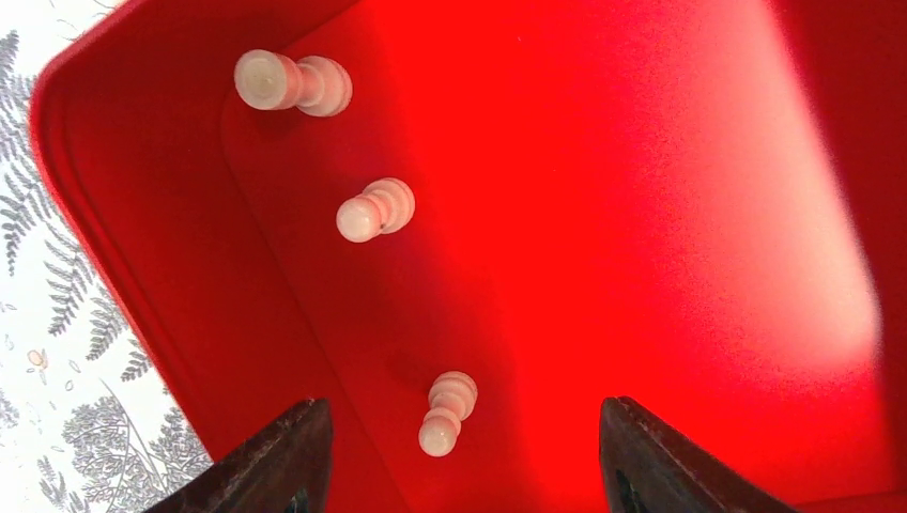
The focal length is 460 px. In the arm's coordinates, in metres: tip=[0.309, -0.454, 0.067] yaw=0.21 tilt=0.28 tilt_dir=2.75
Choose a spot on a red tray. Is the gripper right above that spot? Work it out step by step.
Red tray: pixel (642, 268)
Spot straight below the gripper: (503, 320)
Offset right in the image ~ 0.039 m
Offset up in the image ~ 0.019 m
Image right, in the arm's axes = (cos(yaw), sin(yaw)) = (cos(0.21), sin(0.21)) = (0.978, 0.208)
Image up, in the arm's axes = (-sin(yaw), cos(yaw)) = (-0.208, 0.978)
Move = offset right * image right + offset up * image up = 0.039 * (0.978, 0.208) + 0.019 * (-0.208, 0.978) = (0.034, 0.027) m
Goal = tip + move = (0.309, -0.454) + (0.034, 0.027) = (0.343, -0.427) m
Length of the move = sqrt(0.034**2 + 0.027**2) = 0.043 m
Lined up (within 0.02 m)? 0.043 >= 0.02, so no
